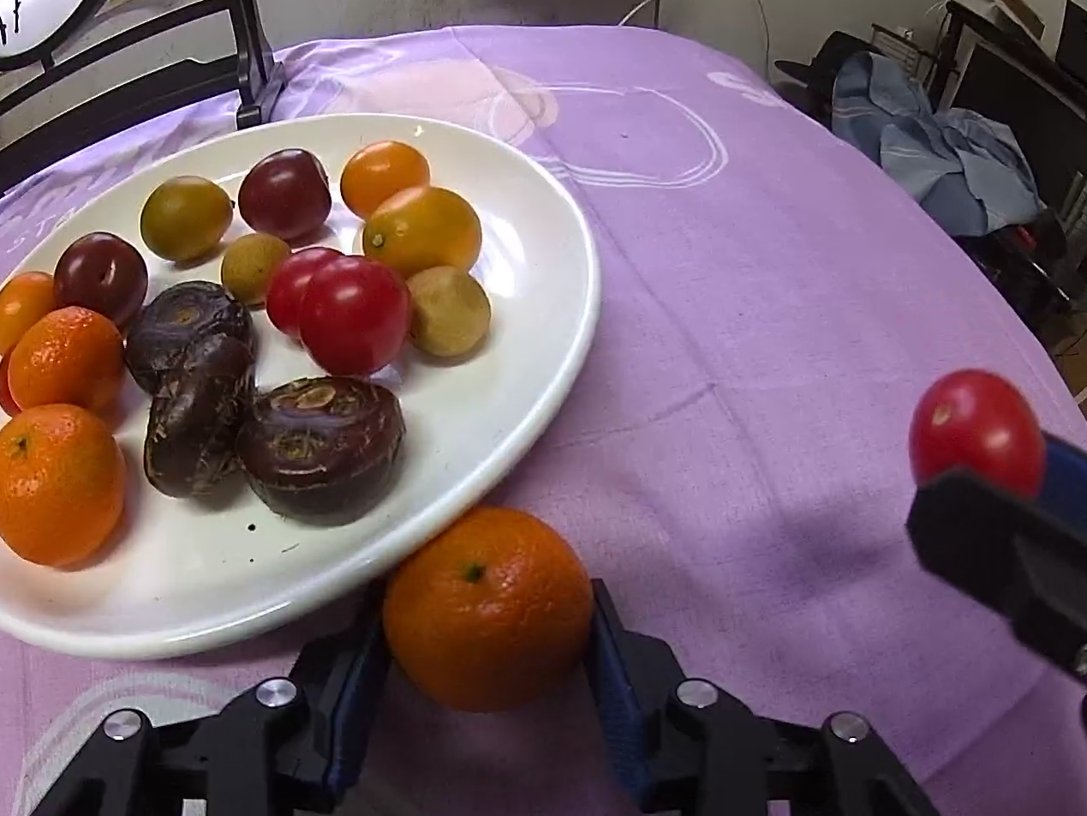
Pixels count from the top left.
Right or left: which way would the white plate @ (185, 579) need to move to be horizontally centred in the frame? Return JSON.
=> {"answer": "right"}
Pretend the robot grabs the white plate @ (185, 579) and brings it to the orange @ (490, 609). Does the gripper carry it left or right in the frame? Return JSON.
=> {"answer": "right"}
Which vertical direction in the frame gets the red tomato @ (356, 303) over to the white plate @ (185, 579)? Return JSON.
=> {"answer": "down"}
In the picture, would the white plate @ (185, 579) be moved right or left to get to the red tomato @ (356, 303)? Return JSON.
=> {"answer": "right"}
